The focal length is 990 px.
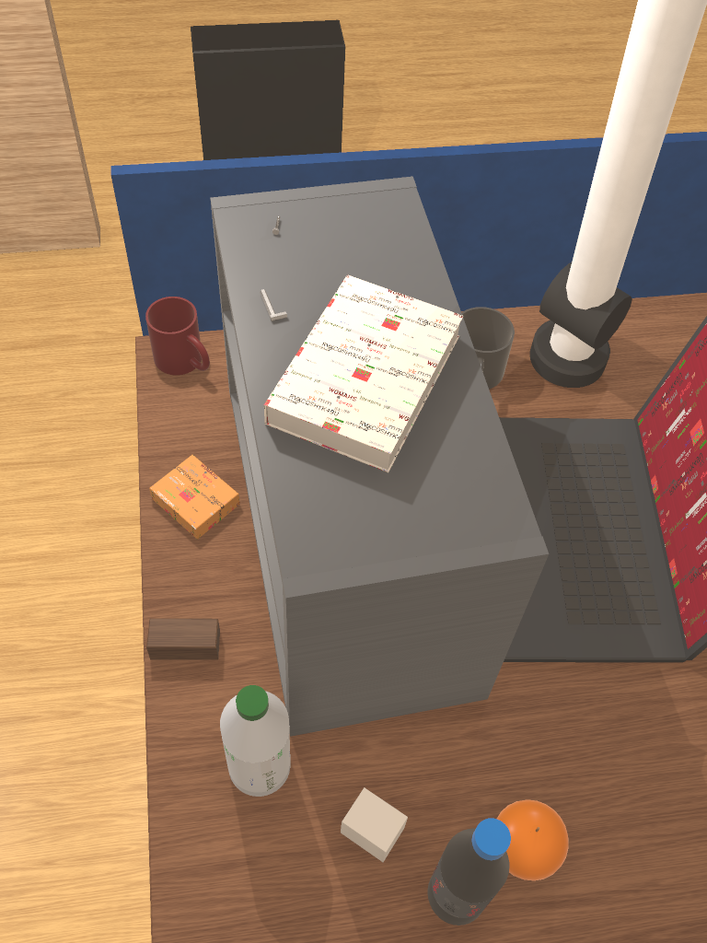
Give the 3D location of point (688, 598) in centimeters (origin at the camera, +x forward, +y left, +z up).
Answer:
(116.2, -39.3, -14.9)

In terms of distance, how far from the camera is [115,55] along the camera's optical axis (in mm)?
3252

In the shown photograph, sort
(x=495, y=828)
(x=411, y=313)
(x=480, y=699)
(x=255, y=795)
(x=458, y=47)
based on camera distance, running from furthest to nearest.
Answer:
(x=458, y=47), (x=480, y=699), (x=255, y=795), (x=411, y=313), (x=495, y=828)

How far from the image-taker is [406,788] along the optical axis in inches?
42.07

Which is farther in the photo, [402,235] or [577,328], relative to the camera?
[577,328]

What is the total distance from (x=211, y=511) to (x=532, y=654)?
16.66 inches

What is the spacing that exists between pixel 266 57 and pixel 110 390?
2.988 feet

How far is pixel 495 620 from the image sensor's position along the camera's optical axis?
0.943m

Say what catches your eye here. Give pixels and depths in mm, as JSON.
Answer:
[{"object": "book", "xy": [364, 372], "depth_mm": 913}, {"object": "mug", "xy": [176, 345], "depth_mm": 1323}]

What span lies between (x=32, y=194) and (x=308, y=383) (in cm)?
195.8

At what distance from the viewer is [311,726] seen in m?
1.082

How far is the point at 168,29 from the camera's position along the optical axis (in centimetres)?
334.5

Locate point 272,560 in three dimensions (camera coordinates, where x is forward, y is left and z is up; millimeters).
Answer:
(1015, 84, -91)

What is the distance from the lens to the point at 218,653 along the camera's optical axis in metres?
1.143

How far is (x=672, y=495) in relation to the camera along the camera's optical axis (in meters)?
1.222

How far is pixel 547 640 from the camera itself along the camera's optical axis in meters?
1.160

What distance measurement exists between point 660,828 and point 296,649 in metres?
0.464

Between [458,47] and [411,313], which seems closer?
[411,313]
